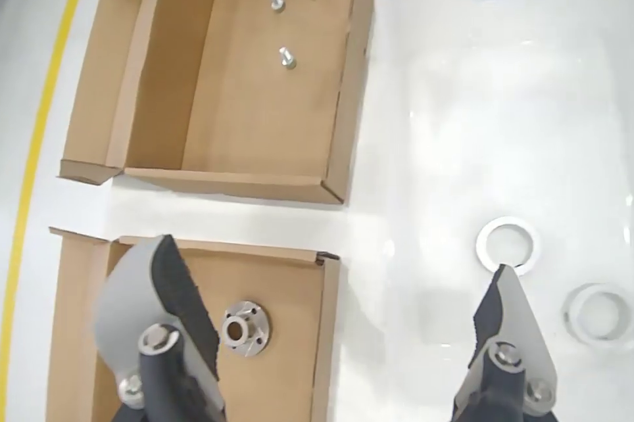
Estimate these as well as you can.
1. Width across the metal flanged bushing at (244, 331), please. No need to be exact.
The estimated width of the metal flanged bushing at (244, 331) is 5 cm.
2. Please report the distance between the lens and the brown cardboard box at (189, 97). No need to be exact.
In camera coordinates, the brown cardboard box at (189, 97) has a depth of 36 cm.
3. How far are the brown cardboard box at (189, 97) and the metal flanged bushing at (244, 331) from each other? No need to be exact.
The 3D distance between the brown cardboard box at (189, 97) and the metal flanged bushing at (244, 331) comes to 28 cm.
